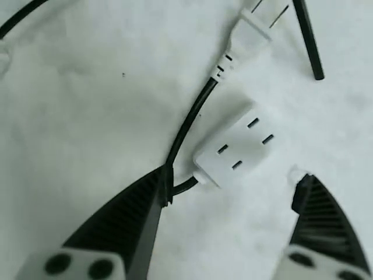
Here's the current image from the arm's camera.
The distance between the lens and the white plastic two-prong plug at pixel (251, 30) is 13.9 cm.
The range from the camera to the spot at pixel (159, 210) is 11.8 cm.
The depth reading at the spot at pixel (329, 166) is 16.0 cm.
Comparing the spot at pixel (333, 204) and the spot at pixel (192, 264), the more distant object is the spot at pixel (192, 264).
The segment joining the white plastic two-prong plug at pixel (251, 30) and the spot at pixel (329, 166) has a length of 9.3 cm.
